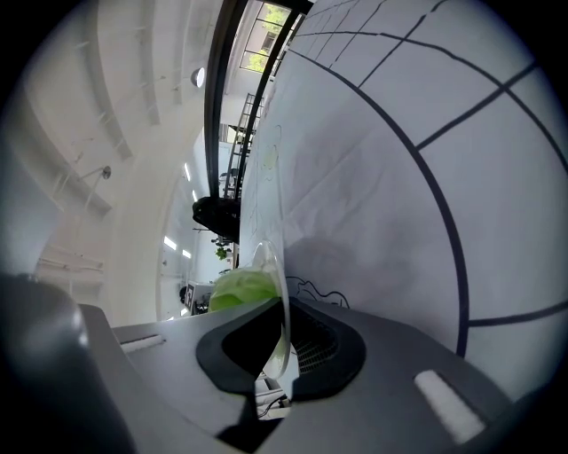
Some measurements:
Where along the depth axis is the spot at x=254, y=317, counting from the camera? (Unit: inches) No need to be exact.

3 in

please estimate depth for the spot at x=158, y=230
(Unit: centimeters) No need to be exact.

218 cm

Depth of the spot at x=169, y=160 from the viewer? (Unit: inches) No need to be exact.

101 in

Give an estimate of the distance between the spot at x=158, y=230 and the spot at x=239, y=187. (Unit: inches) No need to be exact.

97 in

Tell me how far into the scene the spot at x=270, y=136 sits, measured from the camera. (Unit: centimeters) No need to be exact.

26 cm

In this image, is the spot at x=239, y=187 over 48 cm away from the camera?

Yes

